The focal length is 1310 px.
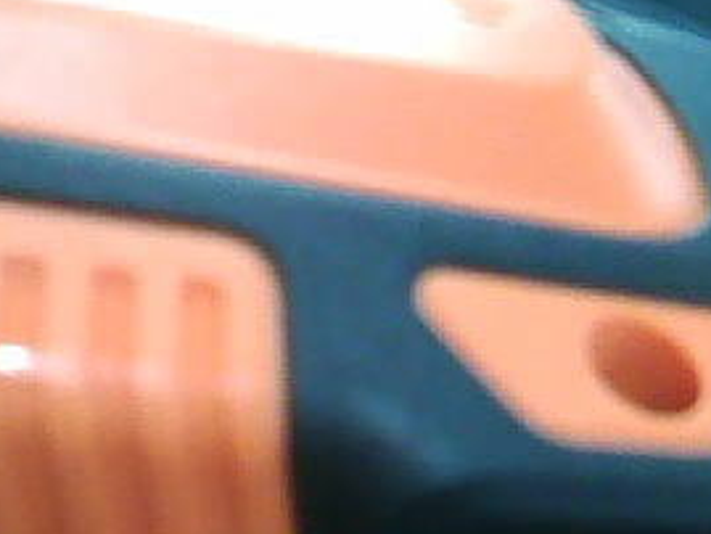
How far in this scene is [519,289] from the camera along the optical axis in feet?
0.204

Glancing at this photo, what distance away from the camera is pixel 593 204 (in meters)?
0.066

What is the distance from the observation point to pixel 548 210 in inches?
2.56

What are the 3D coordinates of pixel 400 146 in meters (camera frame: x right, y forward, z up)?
(0.002, 0.066, 0.006)

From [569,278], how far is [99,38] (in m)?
0.027

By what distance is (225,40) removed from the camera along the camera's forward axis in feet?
0.227

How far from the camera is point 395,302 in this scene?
6.0 centimetres

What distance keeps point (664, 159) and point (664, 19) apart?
2.641 feet

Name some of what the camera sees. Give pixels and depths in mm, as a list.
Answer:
- orange-and-black scanner gun (183, 321): 57 mm

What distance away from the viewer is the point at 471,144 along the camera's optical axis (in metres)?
0.067

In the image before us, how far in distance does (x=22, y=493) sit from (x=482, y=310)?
0.073ft

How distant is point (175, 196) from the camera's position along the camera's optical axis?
60mm

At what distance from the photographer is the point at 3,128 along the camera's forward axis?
6.1cm

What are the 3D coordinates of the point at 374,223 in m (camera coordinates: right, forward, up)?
(0.001, 0.062, 0.002)

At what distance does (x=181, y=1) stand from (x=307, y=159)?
14 millimetres
